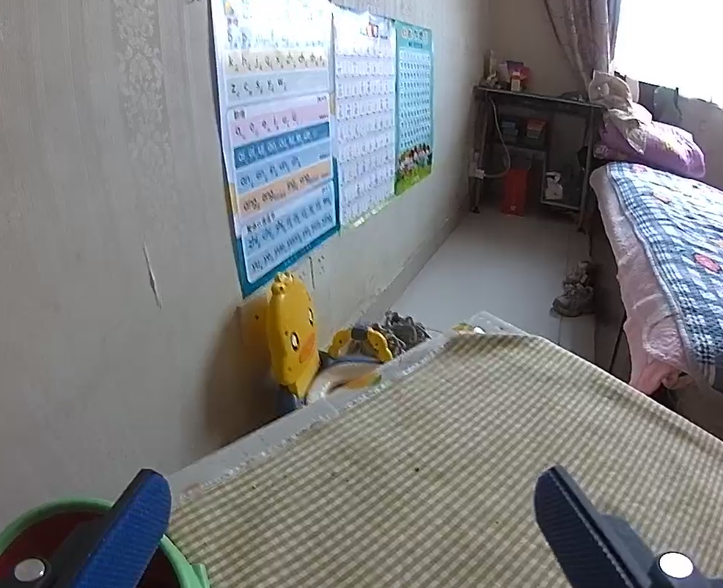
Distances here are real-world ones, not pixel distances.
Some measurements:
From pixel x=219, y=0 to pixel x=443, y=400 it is 683 millimetres.
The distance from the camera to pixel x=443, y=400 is 502 millimetres.
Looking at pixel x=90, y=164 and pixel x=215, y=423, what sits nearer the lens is pixel x=90, y=164.
